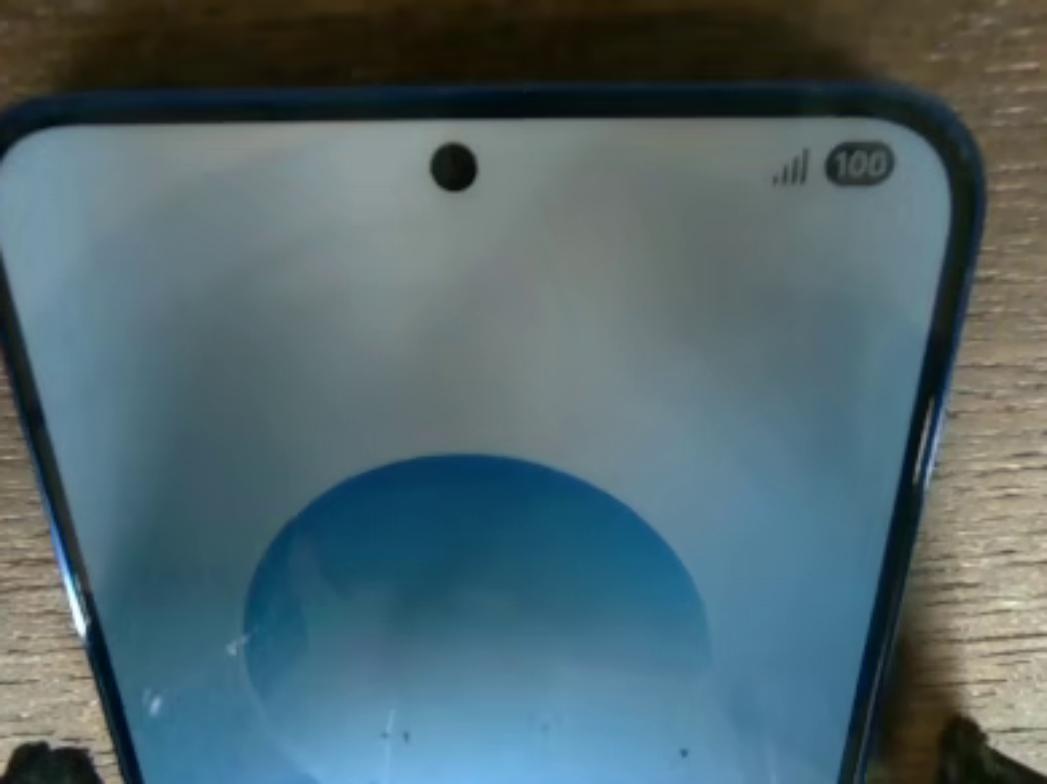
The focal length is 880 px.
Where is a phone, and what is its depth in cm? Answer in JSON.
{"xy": [479, 358], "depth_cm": 6.8}
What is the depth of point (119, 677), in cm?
8.4
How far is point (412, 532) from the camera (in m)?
0.075
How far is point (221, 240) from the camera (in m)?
0.065
